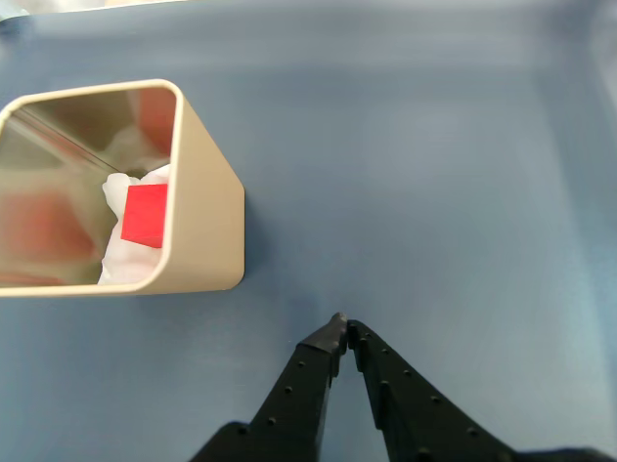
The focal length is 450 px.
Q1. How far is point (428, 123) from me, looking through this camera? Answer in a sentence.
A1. Relative to the camera, point (428, 123) sits at a depth of 21.2 cm.

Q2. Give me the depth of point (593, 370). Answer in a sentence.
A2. The picture puts point (593, 370) at a depth of 17.0 cm.

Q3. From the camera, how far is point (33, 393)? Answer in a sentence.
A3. The camera is separated from point (33, 393) by 18.9 cm.

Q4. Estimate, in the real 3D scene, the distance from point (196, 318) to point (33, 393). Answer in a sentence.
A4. distance from point (196, 318) to point (33, 393) is roughly 10.8 cm

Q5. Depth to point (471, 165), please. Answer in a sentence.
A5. Relative to the camera, point (471, 165) sits at a depth of 20.4 cm.

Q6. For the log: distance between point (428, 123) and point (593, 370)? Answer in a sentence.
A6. Point (428, 123) and point (593, 370) are 15.1 cm apart.

